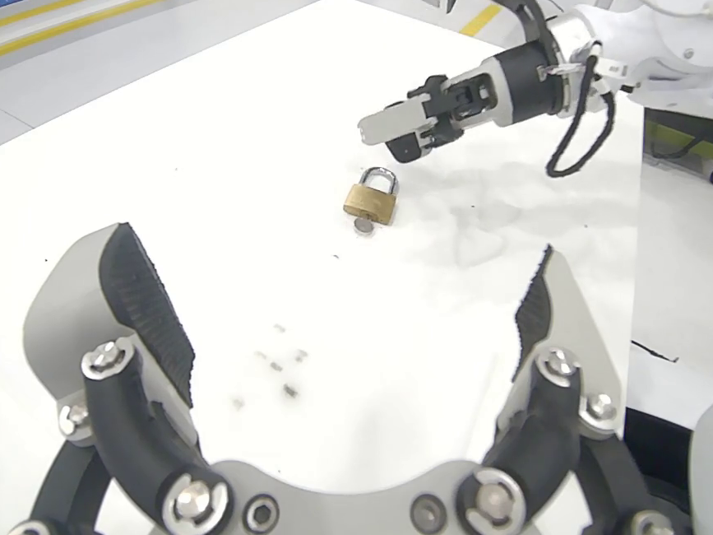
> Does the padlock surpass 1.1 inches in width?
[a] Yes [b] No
[a] Yes
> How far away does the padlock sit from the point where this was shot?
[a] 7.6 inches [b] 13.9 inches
[b] 13.9 inches
